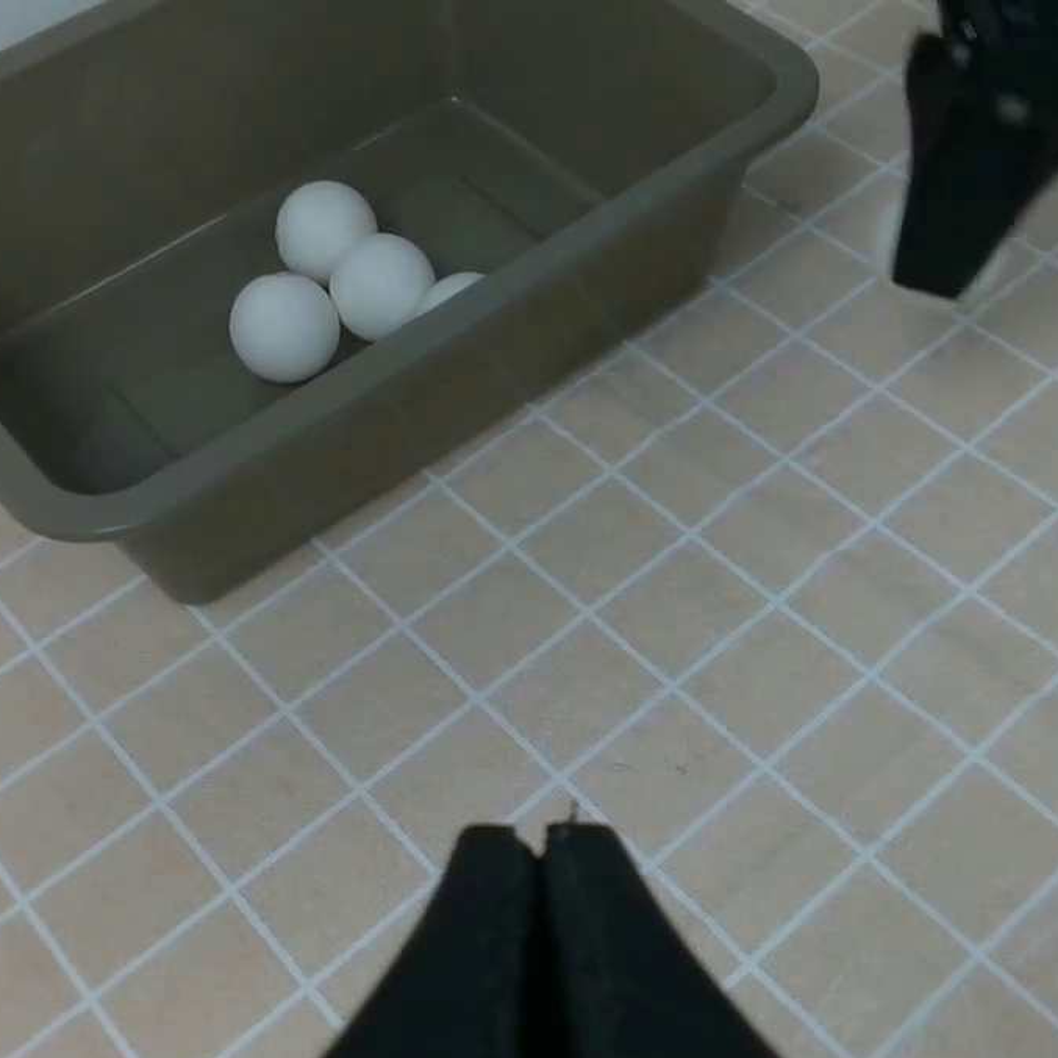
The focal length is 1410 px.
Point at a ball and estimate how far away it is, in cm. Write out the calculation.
Pixel: (283, 310)
Edge pixels: (230, 328), (339, 328)
Apparent size = 339 - 230 = 109 px
Physical size ≈ 3.9 cm
Depth = focal length · physical size / apparent size = 1410 · 3.9 / 109 = 50.4 cm
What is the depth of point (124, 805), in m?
0.434
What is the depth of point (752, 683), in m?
0.443
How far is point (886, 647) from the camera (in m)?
0.447
